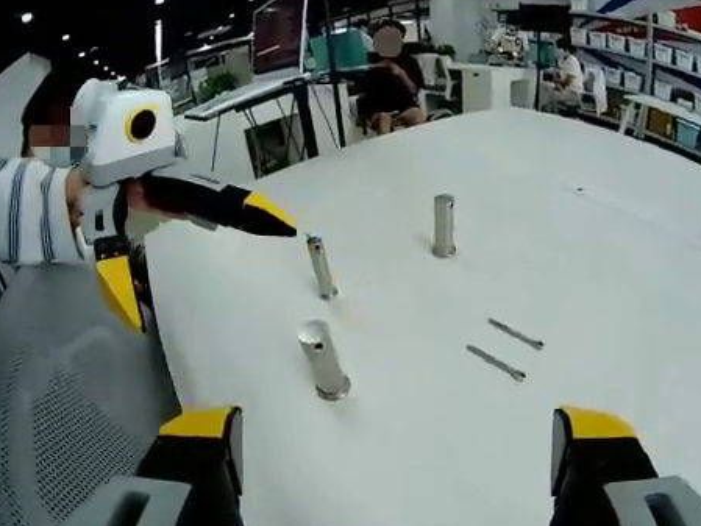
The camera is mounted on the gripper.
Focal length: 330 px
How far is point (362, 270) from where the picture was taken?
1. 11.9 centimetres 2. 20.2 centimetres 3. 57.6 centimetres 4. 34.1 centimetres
4.
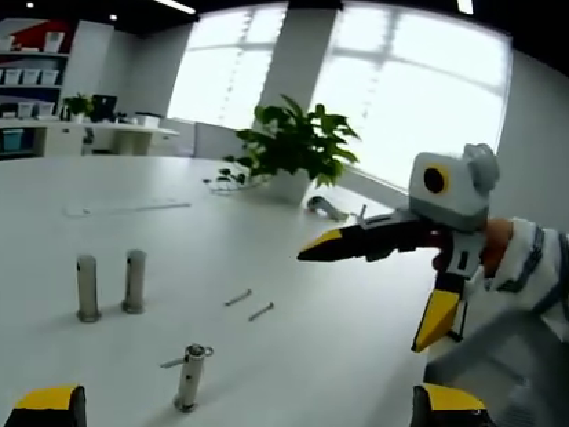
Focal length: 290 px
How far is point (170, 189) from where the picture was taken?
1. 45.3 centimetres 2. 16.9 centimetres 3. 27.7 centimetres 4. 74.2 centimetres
4.
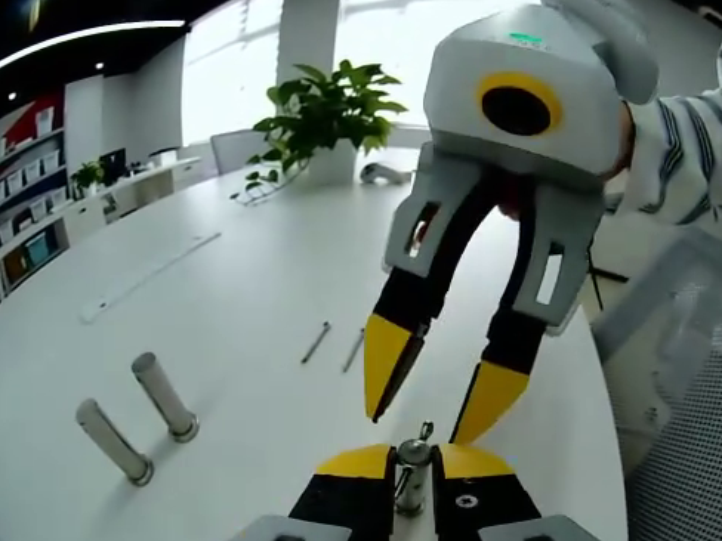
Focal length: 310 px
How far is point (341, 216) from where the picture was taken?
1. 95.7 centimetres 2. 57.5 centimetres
2.
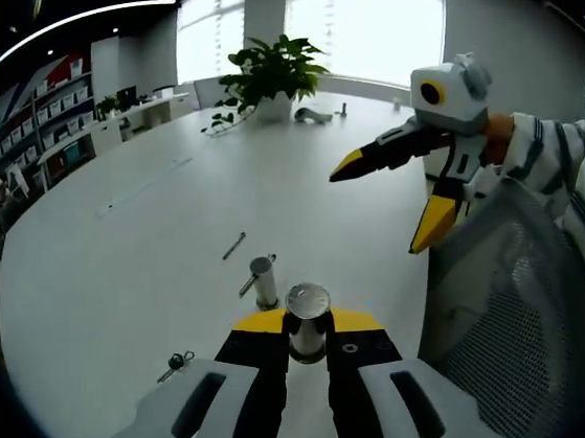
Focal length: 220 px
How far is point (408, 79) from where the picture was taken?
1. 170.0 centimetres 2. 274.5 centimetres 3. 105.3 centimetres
1.
